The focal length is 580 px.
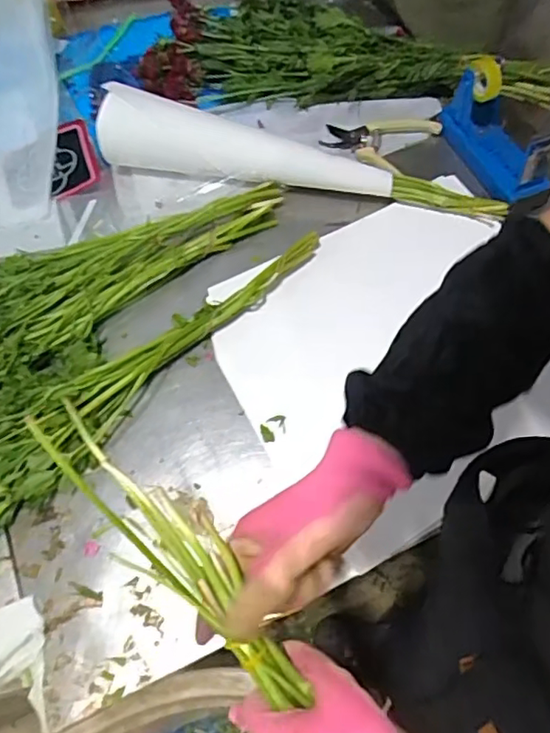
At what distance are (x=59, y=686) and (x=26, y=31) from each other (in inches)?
36.81

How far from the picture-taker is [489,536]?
0.466 m

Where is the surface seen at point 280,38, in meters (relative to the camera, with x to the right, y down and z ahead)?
(0.008, -0.514, 0.870)

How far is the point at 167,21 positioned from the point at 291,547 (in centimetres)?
96.5

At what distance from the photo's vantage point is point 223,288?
0.743 meters

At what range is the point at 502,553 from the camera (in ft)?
1.436

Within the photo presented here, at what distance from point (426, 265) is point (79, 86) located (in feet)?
2.059

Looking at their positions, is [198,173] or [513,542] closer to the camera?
[513,542]

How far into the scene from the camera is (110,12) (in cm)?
101.8

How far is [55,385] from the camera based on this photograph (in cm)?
64.7

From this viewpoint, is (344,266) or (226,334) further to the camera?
(344,266)

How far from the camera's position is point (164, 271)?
0.737 meters

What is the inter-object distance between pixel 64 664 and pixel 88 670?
2.5cm

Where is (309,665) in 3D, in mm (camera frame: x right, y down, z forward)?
(21, 176, 355)

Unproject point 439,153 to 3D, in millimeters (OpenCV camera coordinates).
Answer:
(245, -317, 832)

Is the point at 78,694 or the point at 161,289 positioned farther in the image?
the point at 161,289

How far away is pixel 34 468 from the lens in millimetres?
623

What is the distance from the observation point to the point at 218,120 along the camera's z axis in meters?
0.795

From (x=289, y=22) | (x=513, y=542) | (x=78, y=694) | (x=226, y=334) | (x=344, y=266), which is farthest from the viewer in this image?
(x=289, y=22)

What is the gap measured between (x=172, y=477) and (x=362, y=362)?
0.280 metres

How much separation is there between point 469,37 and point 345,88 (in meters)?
0.337

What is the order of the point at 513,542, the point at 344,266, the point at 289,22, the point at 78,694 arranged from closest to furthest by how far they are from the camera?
the point at 513,542
the point at 78,694
the point at 344,266
the point at 289,22

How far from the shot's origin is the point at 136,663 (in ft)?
1.900
